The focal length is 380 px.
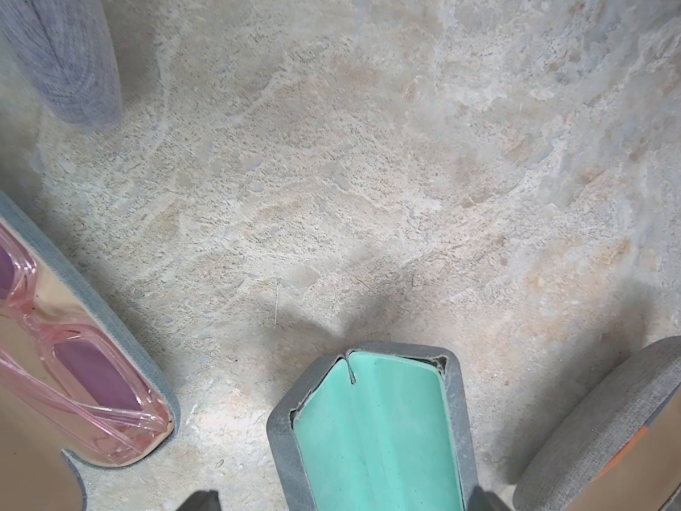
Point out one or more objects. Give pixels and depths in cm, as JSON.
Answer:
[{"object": "teal case", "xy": [376, 464], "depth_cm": 23.0}]

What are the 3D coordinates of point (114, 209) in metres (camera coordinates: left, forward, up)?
(0.108, 0.188, 0.020)

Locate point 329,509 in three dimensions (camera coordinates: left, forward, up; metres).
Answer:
(0.006, 0.206, -0.134)

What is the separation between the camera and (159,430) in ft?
0.572

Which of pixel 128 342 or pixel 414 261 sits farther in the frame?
pixel 414 261

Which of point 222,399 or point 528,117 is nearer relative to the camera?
point 222,399

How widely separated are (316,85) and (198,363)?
0.152 metres

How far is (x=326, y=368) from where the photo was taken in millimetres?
198

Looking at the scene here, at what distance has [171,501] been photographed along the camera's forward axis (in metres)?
0.210

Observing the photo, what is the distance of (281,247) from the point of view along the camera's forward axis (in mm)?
210

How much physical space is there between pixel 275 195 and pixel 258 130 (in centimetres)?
3.1

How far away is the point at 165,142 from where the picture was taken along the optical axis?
7.50 inches

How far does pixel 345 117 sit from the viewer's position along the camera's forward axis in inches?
8.30

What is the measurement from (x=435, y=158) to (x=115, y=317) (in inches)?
7.25

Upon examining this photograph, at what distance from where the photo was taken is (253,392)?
0.706ft

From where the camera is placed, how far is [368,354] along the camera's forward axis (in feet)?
0.676

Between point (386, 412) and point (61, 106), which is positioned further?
point (386, 412)
